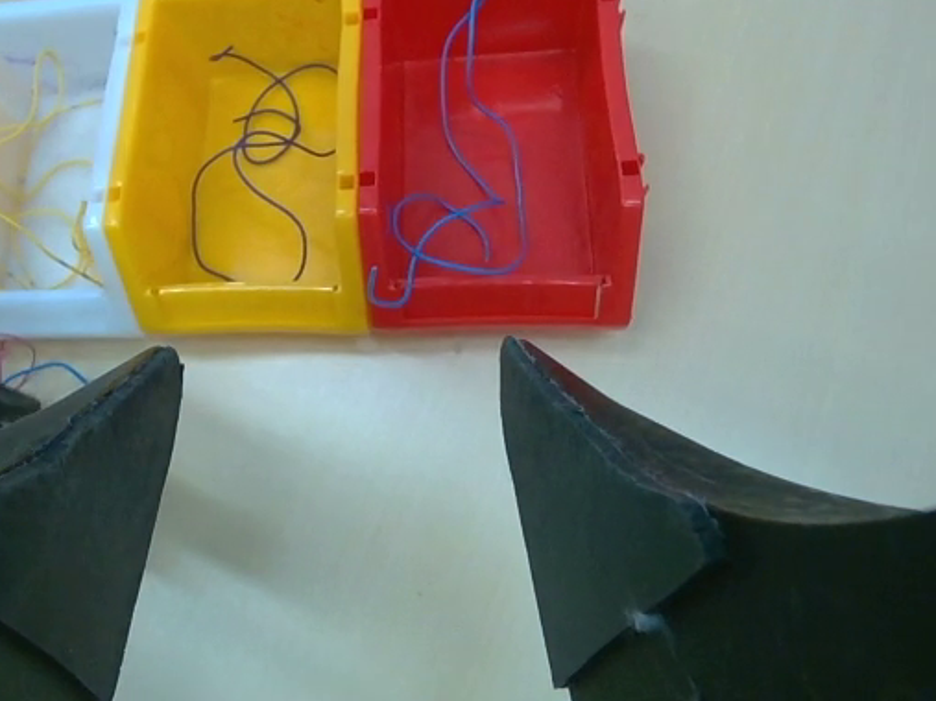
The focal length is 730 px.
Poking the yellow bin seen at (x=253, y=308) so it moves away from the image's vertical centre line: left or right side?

Right

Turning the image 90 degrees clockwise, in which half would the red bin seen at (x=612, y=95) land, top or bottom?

Bottom

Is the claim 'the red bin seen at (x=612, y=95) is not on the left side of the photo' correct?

Yes

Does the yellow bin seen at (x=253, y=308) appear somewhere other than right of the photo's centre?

Yes

